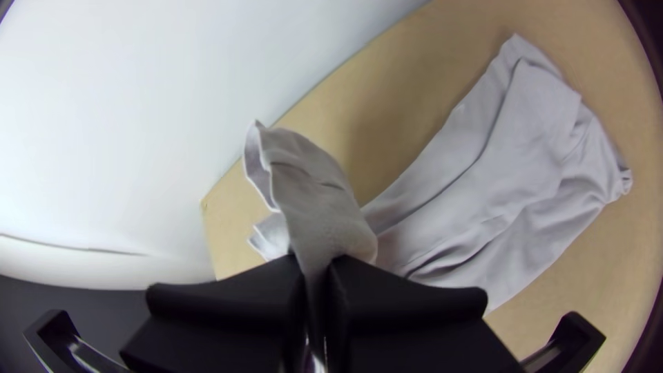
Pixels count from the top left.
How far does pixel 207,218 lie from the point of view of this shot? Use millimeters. The depth is 515 millimeters.
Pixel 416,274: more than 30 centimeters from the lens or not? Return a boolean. false
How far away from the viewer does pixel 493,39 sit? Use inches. Close to 8.4 inches.
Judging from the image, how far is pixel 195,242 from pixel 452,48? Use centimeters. Roughly 86.4 centimeters in a straight line.
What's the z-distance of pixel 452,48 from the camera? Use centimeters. The depth is 25.4 centimeters.
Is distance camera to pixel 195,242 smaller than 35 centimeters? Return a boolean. false
